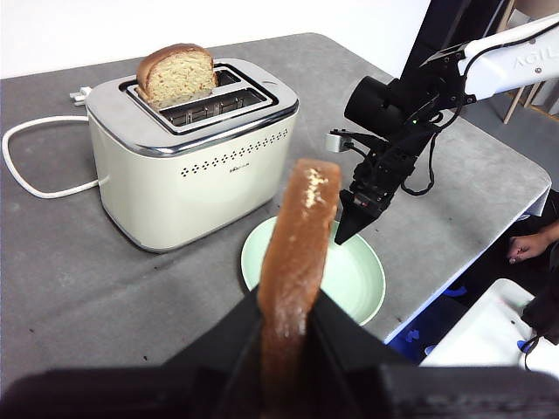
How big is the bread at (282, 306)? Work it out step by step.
True span ≈ 6.8 cm
Edges: (262, 394), (318, 160)
Span in pixels = sqrt((318 - 262)^2 + (394 - 160)^2) = 241 px
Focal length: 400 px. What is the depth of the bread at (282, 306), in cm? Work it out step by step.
Distance = focal length * true span / span in pixels = 400 * 6.8 / 241 = 11.3 cm
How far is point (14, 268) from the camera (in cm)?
47.2
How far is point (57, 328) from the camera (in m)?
0.433
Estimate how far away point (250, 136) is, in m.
0.470
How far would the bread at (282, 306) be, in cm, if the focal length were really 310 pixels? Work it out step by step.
Distance = focal length * true span / span in pixels = 310 * 6.8 / 241 = 8.7 cm
